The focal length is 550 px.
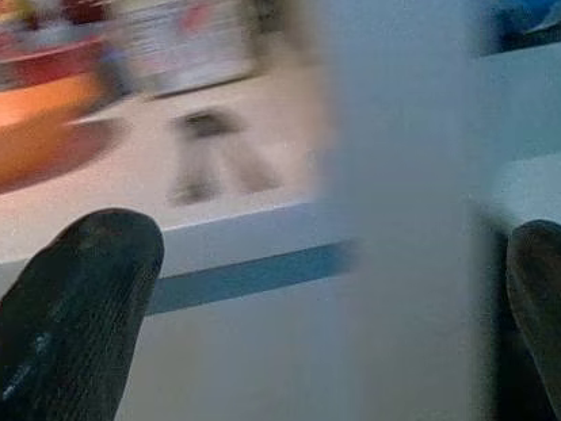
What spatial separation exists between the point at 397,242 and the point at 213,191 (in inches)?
5.41

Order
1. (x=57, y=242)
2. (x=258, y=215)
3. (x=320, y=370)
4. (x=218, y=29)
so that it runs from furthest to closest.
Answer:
1. (x=218, y=29)
2. (x=320, y=370)
3. (x=258, y=215)
4. (x=57, y=242)

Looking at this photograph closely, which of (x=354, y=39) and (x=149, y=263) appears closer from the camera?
(x=149, y=263)

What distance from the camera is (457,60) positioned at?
1.060 ft

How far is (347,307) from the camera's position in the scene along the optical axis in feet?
1.343

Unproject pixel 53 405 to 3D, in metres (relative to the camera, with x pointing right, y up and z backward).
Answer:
(-0.026, -0.022, -0.064)

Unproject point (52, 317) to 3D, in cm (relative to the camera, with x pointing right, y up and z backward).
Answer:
(-2.7, -1.3, -6.6)

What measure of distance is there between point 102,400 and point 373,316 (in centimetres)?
35.1

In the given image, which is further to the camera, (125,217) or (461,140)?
(461,140)

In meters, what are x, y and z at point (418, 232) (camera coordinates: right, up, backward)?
(0.095, -0.015, -0.379)

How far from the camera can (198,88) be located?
0.661 meters

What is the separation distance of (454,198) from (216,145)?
22.2 cm

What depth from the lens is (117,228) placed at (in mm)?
89

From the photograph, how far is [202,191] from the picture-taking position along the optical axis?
0.412m

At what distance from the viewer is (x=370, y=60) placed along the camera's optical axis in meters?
0.317

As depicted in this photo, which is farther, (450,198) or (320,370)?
(320,370)

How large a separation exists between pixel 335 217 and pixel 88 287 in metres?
0.300

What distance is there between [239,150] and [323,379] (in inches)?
7.91

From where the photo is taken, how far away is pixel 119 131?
0.579 m

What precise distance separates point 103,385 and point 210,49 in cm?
59.7

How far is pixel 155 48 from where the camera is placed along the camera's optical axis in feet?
2.089

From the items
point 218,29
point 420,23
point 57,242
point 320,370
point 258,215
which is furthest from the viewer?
point 218,29

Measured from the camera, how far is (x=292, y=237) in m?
0.369
